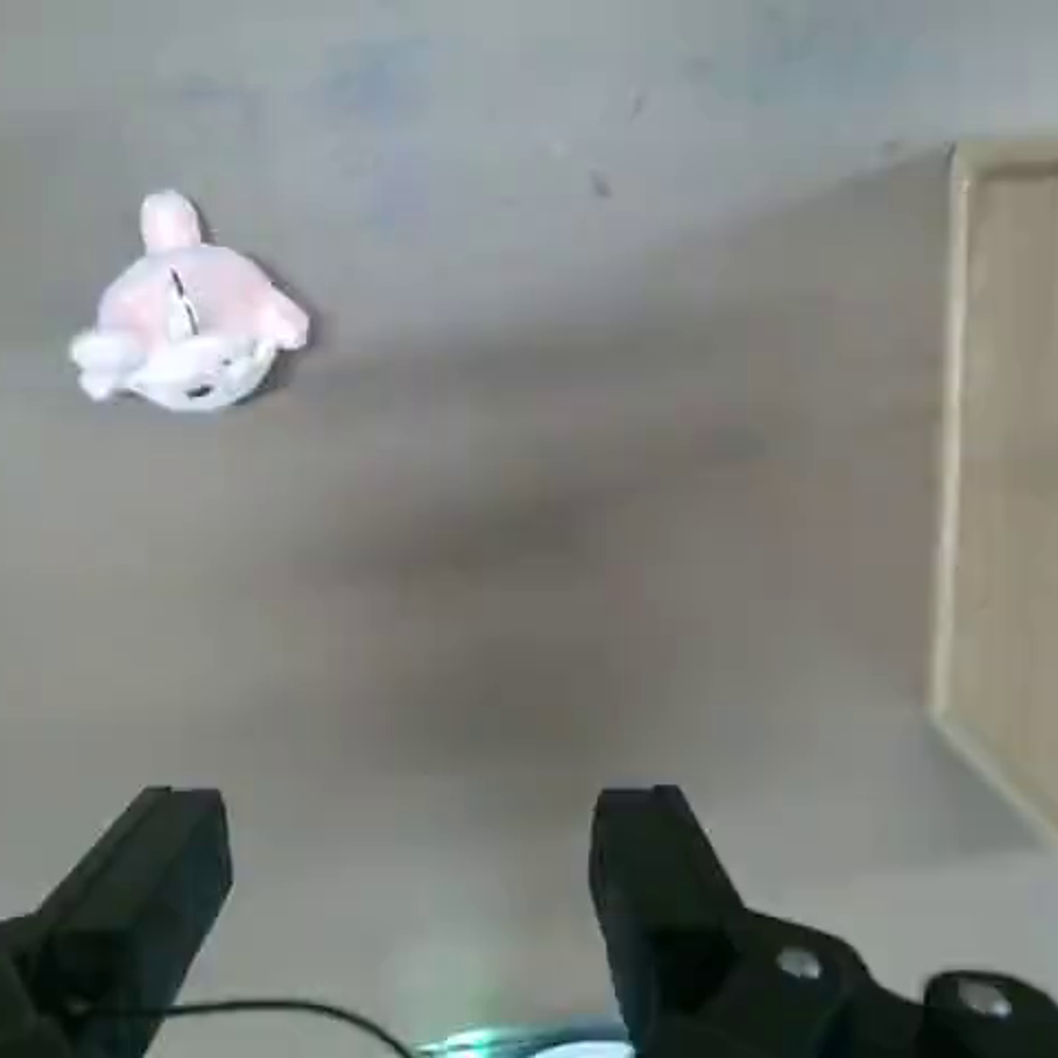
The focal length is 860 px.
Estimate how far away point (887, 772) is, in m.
0.547
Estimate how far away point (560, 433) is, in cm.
46.2
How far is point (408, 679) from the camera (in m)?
0.508
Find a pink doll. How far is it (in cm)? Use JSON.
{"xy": [192, 329], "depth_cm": 37.5}
